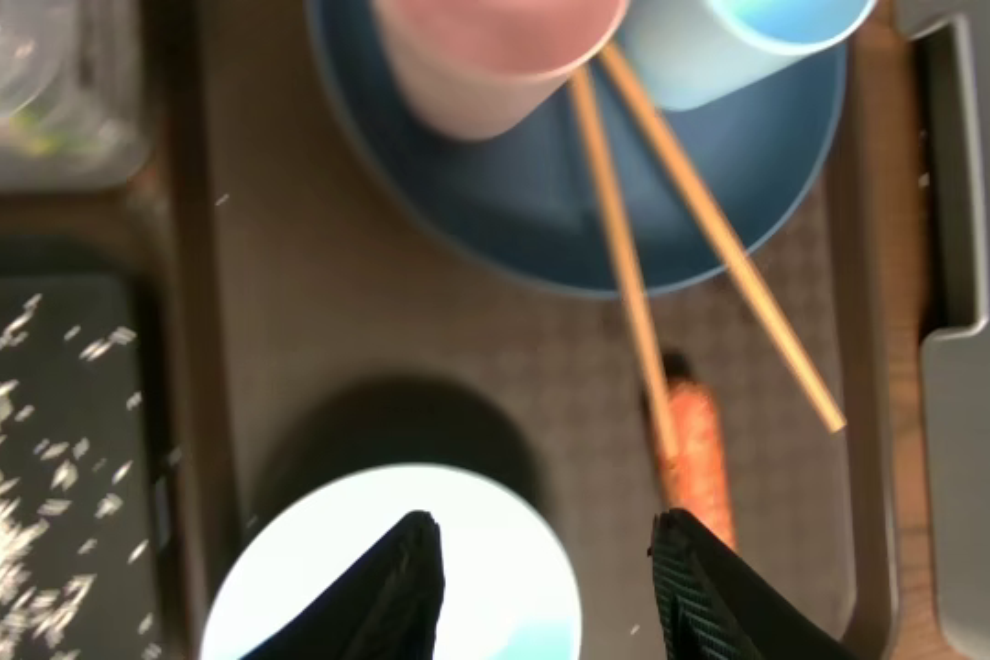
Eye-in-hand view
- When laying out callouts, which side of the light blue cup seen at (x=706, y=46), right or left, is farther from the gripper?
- Right.
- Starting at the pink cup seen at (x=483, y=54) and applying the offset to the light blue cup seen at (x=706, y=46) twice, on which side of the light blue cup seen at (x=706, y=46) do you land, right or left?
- Right.
